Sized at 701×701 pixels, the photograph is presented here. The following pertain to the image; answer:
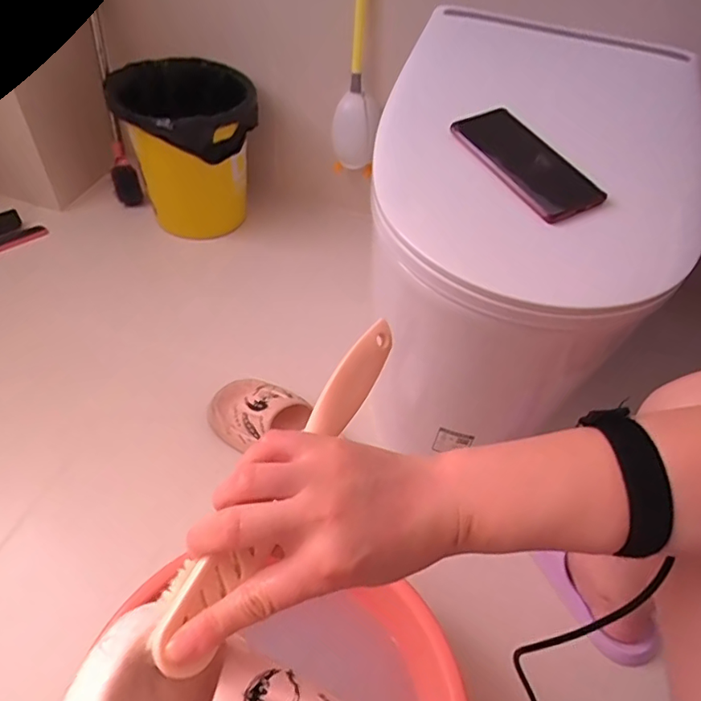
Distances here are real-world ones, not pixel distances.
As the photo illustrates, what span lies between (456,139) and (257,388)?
460mm

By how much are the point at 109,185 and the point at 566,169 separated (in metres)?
1.009

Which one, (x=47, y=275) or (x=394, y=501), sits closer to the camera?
(x=394, y=501)

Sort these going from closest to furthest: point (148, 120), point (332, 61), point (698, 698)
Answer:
1. point (698, 698)
2. point (148, 120)
3. point (332, 61)

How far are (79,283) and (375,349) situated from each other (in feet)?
3.104

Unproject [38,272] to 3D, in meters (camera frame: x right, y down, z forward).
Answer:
(-0.648, -0.163, 1.081)

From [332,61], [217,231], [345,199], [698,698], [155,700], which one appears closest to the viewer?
[155,700]

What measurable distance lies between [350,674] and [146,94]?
1.070 meters

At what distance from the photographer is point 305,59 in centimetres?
109.9

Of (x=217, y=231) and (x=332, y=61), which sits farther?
(x=217, y=231)

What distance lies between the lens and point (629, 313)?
0.461 metres

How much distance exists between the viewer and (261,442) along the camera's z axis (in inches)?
11.28

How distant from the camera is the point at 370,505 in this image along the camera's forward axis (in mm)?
264

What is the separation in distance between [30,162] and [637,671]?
1.353 metres

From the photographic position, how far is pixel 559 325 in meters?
0.459

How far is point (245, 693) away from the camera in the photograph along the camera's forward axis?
0.253 metres

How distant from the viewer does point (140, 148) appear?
1.020 meters

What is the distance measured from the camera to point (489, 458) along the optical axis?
11.62 inches

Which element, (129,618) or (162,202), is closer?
(129,618)

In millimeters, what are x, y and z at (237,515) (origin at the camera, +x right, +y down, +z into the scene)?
(-53, 78, 247)

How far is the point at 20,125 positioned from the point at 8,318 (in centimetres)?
37.9

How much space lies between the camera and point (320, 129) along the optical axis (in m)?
1.178

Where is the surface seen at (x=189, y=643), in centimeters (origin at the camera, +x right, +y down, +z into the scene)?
(-7.4, 13.5, 24.0)
